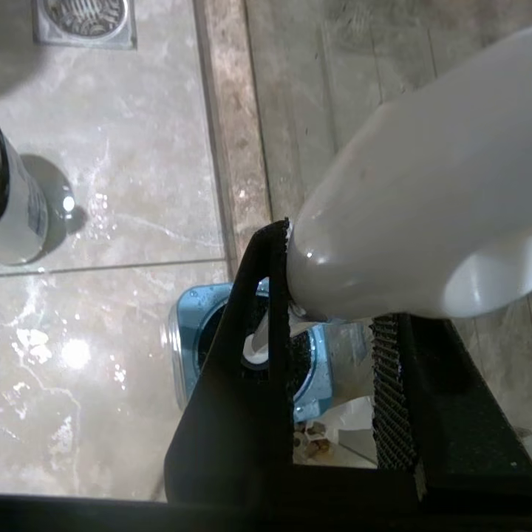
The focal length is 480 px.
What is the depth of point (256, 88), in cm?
49.1
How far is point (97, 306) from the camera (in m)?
0.46
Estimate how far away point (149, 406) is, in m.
0.46
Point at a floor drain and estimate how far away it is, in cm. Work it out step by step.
Location: (83, 21)
Endpoints: (33, 25), (134, 25)
Size in the image = 134 − 33 = 101 px
Real size ≈ 10.1 cm
Depth = focal length × real size ÷ size in the image = 480 × 10.1 ÷ 101 = 48.0 cm
